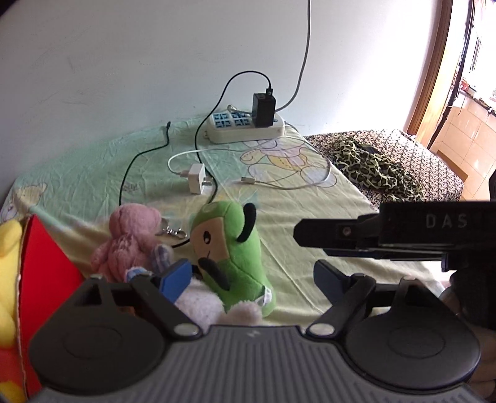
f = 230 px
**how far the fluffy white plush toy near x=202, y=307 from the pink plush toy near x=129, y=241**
12.7 cm

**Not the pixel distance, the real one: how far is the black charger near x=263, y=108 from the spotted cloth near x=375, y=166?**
38.2 cm

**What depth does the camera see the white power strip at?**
45.2 cm

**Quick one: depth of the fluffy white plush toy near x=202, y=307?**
16.0 cm

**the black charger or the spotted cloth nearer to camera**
The black charger

